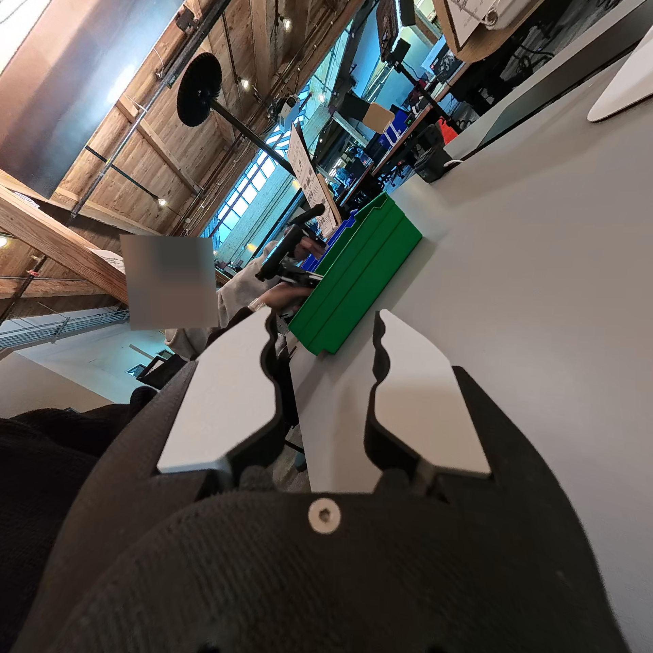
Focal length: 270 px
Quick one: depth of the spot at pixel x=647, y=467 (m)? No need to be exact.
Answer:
about 0.11 m
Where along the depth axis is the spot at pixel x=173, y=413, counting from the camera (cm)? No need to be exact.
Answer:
about 7 cm
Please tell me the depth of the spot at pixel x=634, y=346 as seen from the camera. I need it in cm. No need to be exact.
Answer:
about 14 cm
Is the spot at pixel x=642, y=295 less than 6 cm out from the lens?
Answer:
no
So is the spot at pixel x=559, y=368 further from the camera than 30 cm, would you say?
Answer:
no
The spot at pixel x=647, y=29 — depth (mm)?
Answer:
about 289 mm
